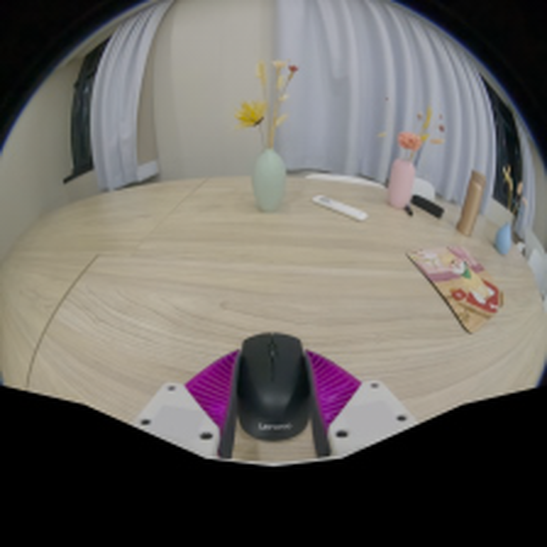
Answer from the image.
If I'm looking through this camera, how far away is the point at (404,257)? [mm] 337
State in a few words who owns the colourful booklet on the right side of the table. Can't tell from the photo.
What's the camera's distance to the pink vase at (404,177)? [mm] 456
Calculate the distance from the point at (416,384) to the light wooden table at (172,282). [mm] 331
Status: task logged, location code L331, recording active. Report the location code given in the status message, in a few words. L331
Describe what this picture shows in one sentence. A gripper with purple ribbed fingers is at a black mouse on a light wooden table, with vases of flowers, a white remote and a colourful booklet further back and curtains behind.
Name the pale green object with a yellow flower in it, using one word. Vase
